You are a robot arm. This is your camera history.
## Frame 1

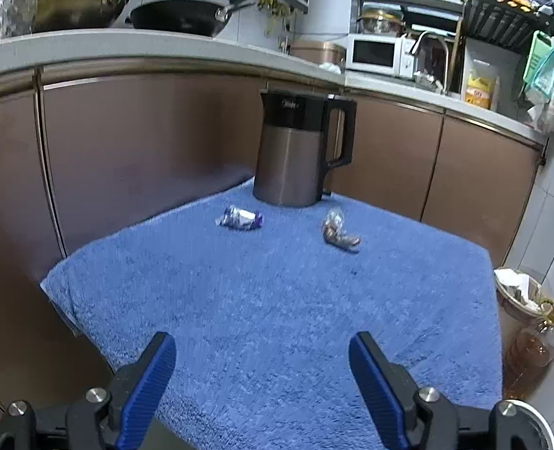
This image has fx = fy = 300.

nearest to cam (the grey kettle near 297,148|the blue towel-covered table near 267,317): blue towel-covered table
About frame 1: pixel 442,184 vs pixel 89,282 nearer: pixel 89,282
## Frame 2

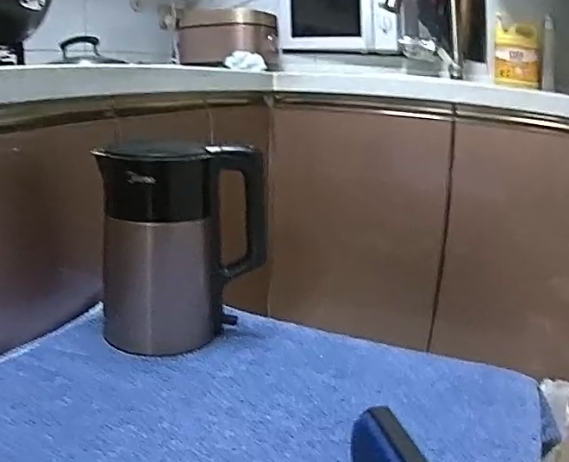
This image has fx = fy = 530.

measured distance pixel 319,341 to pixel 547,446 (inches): 13.5
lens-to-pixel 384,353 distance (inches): 25.2
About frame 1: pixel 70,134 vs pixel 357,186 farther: pixel 357,186
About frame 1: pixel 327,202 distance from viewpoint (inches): 26.2
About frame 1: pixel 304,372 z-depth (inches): 10.0
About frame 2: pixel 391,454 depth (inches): 3.9
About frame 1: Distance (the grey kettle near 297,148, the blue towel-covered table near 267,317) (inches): 14.6
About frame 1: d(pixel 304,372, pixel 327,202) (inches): 18.2
